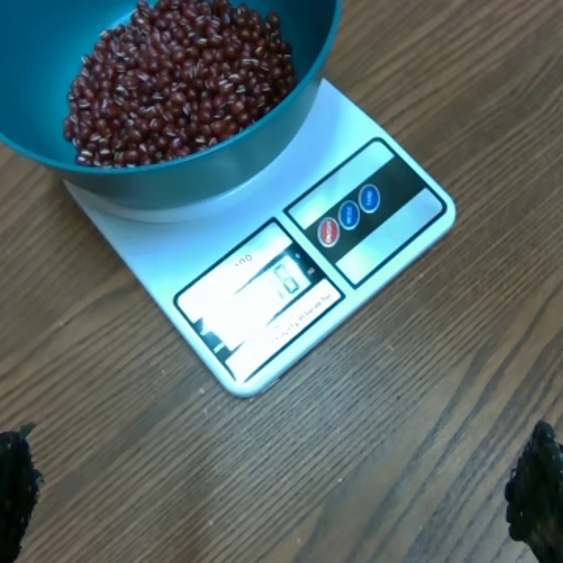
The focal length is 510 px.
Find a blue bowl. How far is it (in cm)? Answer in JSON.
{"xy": [22, 39], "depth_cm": 24.9}
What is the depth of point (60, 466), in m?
0.25
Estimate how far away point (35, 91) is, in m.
0.25
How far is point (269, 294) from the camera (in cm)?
25.3
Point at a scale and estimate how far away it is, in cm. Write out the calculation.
Pixel: (258, 263)
Opposite edges: (153, 297), (373, 121)
Size in pixels = sqrt((373 - 153)^2 + (297 - 121)^2) = 282 px
Actual size: about 15.0 cm
Depth = focal length * actual size / size in pixels = 510 * 15.0 / 282 = 27.1 cm
